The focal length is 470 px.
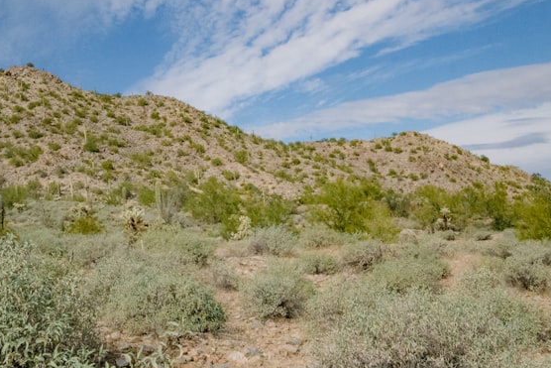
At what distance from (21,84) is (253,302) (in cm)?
3692

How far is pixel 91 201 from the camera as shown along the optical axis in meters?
24.8

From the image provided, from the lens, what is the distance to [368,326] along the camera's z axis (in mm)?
5444

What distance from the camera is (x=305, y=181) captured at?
116 feet

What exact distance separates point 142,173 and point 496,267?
81.1 feet

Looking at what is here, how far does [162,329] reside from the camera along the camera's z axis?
6544 mm

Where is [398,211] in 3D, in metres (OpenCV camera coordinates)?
(6.04, 1.28, 24.07)

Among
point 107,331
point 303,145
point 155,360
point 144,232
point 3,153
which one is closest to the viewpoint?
point 155,360

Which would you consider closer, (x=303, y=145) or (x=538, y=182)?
(x=538, y=182)

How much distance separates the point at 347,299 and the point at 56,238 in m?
9.71

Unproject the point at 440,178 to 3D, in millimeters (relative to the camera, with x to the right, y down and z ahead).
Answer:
(12784, -605, 37902)

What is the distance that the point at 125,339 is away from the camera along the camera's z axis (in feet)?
21.1

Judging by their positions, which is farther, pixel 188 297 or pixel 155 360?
pixel 188 297

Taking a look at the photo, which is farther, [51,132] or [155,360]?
[51,132]

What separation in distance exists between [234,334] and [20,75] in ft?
129

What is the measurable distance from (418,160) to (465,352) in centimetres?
3597

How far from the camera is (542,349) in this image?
6.29m

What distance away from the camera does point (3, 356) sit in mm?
3422

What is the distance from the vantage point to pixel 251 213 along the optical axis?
1847cm

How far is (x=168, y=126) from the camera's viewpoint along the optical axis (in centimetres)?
3809

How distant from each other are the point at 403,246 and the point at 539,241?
3.42 meters

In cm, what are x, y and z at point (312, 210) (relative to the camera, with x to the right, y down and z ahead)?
(127, 90, 1706)

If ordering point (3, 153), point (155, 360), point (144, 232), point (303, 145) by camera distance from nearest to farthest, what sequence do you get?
point (155, 360) < point (144, 232) < point (3, 153) < point (303, 145)
